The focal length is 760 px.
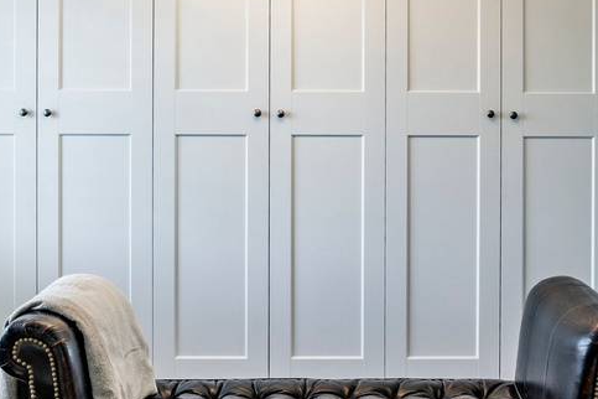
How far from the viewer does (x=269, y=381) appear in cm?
240

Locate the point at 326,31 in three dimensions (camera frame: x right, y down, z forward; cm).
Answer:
(12, -75, 332)

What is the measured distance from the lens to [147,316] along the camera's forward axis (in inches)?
135

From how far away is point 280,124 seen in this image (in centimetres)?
336

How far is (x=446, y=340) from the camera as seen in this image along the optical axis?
11.3 feet

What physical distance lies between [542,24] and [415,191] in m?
0.94

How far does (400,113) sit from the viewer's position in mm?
3344

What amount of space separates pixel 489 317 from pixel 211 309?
4.07 feet

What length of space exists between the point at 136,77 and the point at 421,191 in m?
1.36

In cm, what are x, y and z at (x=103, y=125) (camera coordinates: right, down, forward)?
(-86, -33, 336)

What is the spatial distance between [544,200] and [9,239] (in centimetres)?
239

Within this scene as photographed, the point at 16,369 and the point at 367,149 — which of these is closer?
the point at 16,369

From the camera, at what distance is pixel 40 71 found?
3.34 metres

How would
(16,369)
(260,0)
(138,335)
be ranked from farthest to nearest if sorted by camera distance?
(260,0), (138,335), (16,369)

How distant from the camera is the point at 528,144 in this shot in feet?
11.1

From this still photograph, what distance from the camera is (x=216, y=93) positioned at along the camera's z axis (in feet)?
11.0

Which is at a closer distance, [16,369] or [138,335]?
[16,369]

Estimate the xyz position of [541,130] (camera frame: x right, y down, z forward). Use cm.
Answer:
(109, -31, 336)

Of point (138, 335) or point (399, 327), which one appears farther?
point (399, 327)

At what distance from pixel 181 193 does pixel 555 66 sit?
177cm

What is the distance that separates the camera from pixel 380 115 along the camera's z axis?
3.35 metres

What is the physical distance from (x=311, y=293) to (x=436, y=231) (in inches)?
24.5

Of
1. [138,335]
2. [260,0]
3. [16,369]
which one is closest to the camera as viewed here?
[16,369]
